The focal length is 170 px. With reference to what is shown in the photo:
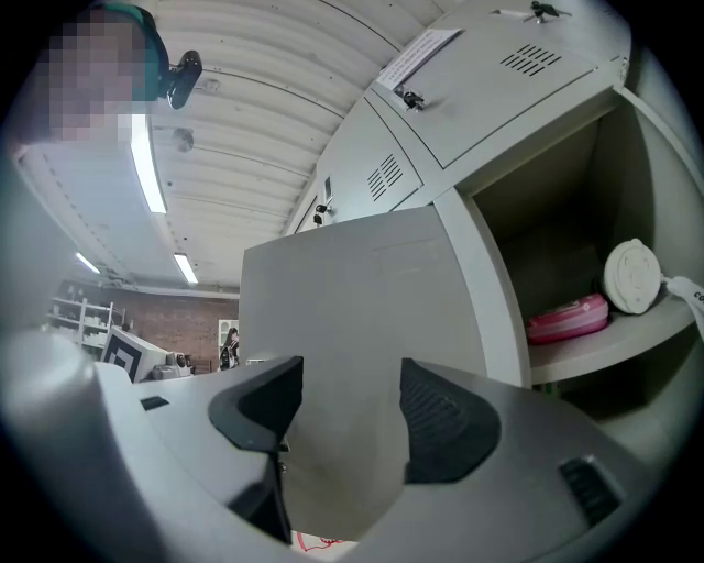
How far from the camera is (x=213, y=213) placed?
1.73m

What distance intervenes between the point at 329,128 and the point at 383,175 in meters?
1.52

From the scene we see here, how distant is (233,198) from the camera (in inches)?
64.28

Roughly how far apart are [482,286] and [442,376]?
0.355ft

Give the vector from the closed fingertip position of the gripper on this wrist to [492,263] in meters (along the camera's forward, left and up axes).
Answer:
(0.016, -0.133, 0.066)

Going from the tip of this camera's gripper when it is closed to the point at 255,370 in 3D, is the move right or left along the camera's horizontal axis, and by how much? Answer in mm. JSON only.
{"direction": "left", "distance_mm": 37}

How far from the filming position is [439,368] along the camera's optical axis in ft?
0.23

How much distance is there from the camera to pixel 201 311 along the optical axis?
3240 mm

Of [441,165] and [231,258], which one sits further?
[231,258]

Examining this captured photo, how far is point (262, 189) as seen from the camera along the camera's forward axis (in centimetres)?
165.8

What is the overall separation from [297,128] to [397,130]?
4.946 feet

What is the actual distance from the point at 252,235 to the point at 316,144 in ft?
5.66

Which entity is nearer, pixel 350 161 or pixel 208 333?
pixel 350 161

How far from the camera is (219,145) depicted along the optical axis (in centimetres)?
103.5

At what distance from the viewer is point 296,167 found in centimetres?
151.2

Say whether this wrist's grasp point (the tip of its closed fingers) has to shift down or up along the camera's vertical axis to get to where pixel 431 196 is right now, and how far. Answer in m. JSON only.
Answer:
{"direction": "up", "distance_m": 0.152}

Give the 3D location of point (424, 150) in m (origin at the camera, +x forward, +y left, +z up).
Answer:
(0.186, -0.100, 0.178)

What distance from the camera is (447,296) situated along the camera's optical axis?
145 millimetres

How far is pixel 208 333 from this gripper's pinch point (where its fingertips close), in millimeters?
4824

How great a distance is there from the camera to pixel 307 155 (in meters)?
1.41

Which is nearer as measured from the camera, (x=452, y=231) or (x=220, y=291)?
(x=452, y=231)

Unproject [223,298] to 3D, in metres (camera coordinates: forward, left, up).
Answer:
(3.706, 3.358, -0.530)

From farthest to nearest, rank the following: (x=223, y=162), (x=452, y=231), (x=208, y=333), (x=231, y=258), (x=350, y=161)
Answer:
(x=208, y=333) → (x=231, y=258) → (x=223, y=162) → (x=350, y=161) → (x=452, y=231)

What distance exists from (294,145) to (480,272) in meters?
1.83

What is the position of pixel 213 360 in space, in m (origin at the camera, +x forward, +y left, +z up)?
(3.061, 3.311, -1.964)

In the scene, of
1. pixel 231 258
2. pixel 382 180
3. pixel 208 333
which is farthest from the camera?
pixel 208 333

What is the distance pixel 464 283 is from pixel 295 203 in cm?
224.0
